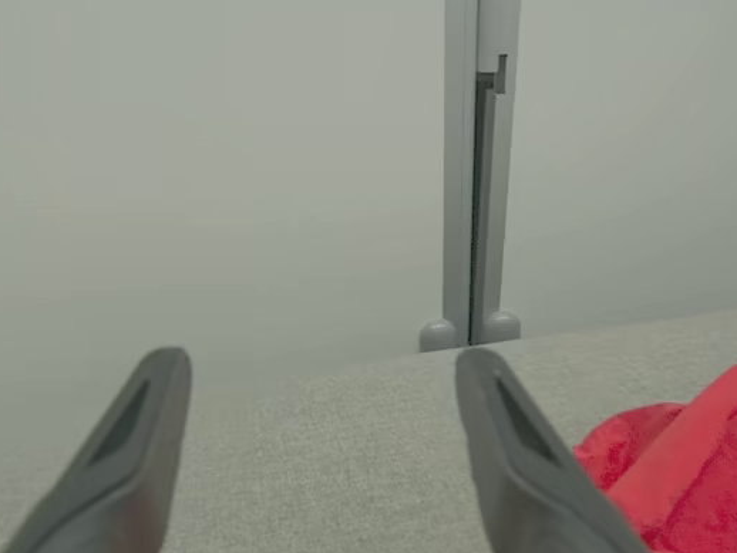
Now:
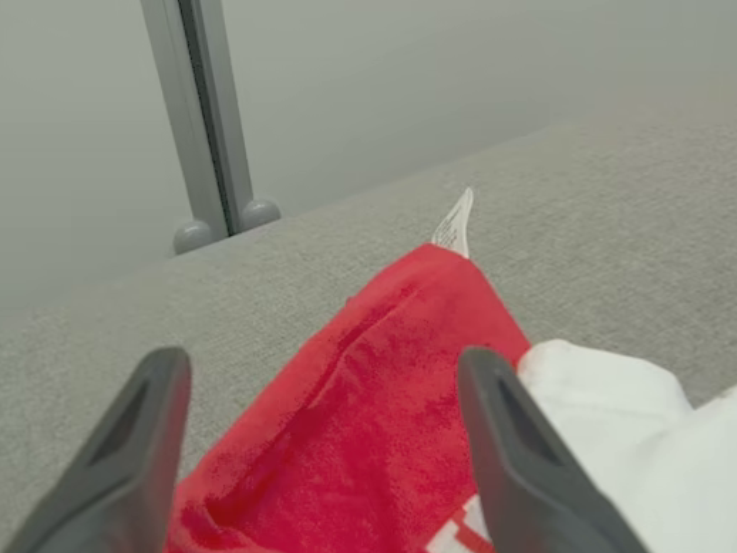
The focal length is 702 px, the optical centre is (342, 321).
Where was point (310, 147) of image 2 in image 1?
[562, 274]
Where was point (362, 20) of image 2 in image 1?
[634, 170]
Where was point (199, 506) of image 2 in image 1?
hidden
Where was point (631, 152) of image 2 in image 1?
out of view
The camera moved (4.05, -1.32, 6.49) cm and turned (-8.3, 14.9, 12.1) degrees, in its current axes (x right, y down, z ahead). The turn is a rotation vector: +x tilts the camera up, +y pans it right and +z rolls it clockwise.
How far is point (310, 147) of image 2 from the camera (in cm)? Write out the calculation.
Same point in image 1: (562, 274)
Lens distortion: small
Corrected for the turn = (562, 274) rotated by (8.3, -14.9, -12.1) degrees = (352, 149)
Parallax in x = 352 - 310 = 42 px
Pixels from centre = 352 - 342 = 10 px
Depth = (focal length * move right - pixels from centre * move ahead) / parallax = (702 * 4.05 - 10 * 6.49) / 42 = (2843.1 - 64.9) / 42 = 2778.2 / 42 = 66.1 cm
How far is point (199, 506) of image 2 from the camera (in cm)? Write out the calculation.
Same point in image 1: hidden, so can't triangulate
Estimated depth: about 15.9 cm
